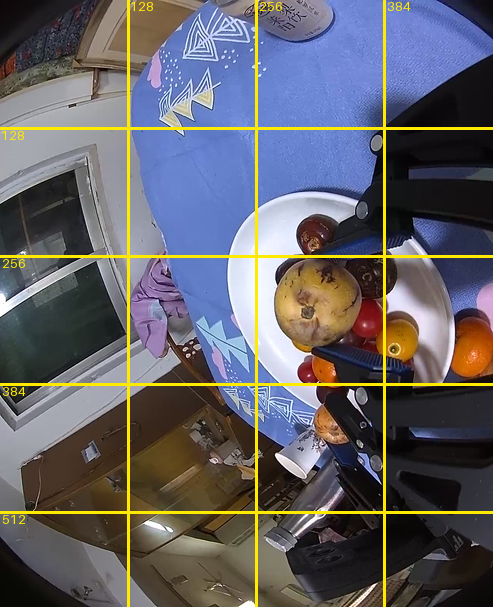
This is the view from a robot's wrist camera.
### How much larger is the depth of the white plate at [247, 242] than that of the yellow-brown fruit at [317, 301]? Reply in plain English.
Subtracting the depth of the yellow-brown fruit at [317, 301] from that of the white plate at [247, 242] gives 0.138 metres.

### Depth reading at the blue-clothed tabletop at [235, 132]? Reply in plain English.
Along the camera's viewing axis, the blue-clothed tabletop at [235, 132] is 0.209 metres out.

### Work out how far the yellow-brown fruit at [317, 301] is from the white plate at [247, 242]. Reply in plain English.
A straight line from the yellow-brown fruit at [317, 301] to the white plate at [247, 242] would be 0.156 metres long.

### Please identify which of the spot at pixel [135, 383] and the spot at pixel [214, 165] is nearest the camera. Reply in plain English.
In the comparison between the spot at pixel [135, 383] and the spot at pixel [214, 165], the closer to the camera is the spot at pixel [214, 165].

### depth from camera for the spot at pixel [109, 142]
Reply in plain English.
Seen from the camera, the spot at pixel [109, 142] lies at a depth of 0.790 metres.

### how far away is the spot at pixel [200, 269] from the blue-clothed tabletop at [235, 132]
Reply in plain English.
As the crow flies, the blue-clothed tabletop at [235, 132] to the spot at pixel [200, 269] is 0.226 metres.

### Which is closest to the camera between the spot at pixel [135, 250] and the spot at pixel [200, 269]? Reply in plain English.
Looking at the spot at pixel [135, 250] and the spot at pixel [200, 269], what sits nearer the lens is the spot at pixel [200, 269].

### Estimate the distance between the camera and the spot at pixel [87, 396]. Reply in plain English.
The spot at pixel [87, 396] appears at a camera distance of 0.983 metres.

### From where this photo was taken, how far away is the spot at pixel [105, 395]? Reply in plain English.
As far as I can tell, the spot at pixel [105, 395] is 1.064 metres from the camera.

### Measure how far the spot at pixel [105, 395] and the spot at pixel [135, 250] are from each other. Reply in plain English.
The spot at pixel [105, 395] and the spot at pixel [135, 250] are 0.847 metres apart.

